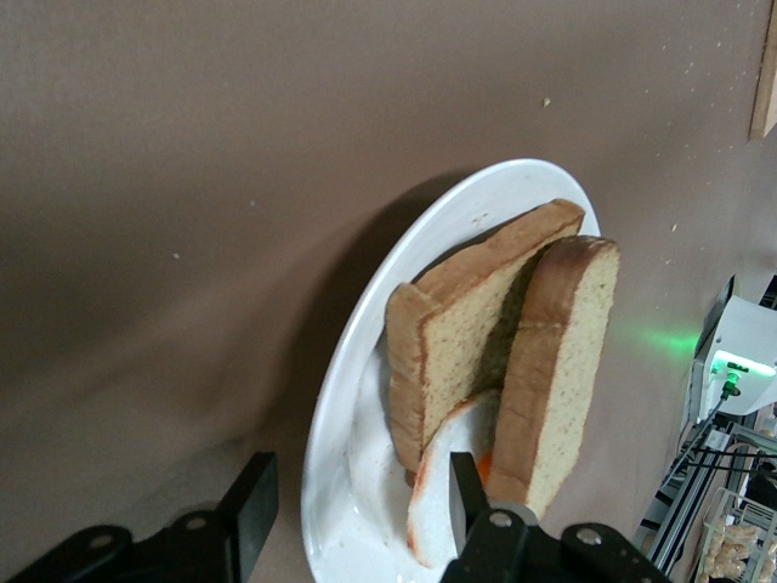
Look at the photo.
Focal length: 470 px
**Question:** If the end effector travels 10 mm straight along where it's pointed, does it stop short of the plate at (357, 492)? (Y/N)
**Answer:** Y

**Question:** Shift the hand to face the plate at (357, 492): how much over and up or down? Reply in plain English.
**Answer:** Centering the claw on the plate at (357, 492) means moving it 4 mm to the left and 21 mm down.

